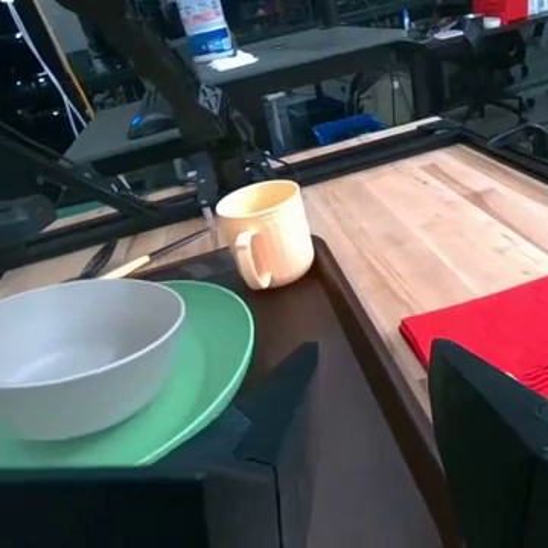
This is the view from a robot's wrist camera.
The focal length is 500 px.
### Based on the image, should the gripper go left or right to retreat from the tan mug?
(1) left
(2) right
(2) right

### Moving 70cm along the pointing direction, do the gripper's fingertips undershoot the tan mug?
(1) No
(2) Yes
(1) No

